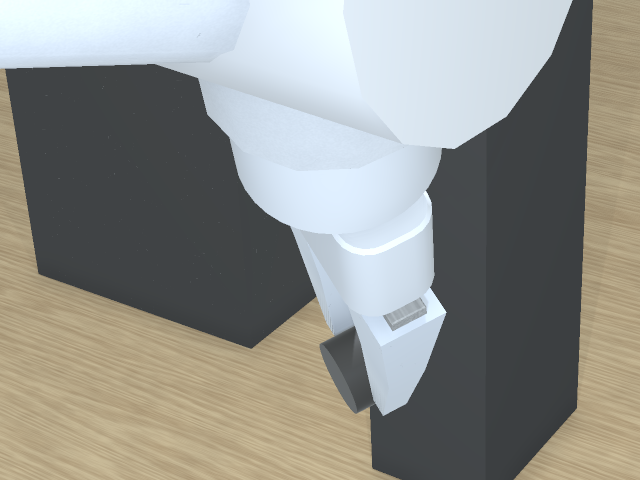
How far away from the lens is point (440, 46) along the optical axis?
0.387m

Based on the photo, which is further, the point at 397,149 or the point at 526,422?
the point at 526,422

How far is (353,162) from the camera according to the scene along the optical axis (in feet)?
1.502

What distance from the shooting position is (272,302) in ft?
8.111

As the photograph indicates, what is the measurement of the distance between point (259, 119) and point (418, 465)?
1.713 metres

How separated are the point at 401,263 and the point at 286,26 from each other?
0.533 feet

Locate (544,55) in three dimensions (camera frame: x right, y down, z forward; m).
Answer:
(0.062, -0.051, 0.426)

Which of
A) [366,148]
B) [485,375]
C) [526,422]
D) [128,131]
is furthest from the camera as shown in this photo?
[128,131]

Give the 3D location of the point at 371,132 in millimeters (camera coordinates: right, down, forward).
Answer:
(13, -27, 391)

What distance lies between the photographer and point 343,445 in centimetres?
223.1

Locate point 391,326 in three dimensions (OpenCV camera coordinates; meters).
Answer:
(0.025, 0.030, 0.544)

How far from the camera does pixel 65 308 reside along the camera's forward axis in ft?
8.518

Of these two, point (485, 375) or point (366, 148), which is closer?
point (366, 148)

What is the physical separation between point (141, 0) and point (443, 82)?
83mm

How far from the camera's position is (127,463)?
87.37 inches

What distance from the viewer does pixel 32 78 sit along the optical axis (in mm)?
2473

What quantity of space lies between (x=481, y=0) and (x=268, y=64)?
58 mm

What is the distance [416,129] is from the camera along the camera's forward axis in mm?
389

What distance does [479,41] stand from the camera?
0.400 metres

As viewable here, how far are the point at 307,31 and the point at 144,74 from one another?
1982 millimetres

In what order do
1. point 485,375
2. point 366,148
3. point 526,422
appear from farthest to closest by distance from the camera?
point 526,422
point 485,375
point 366,148

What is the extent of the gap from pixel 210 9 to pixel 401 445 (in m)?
1.788
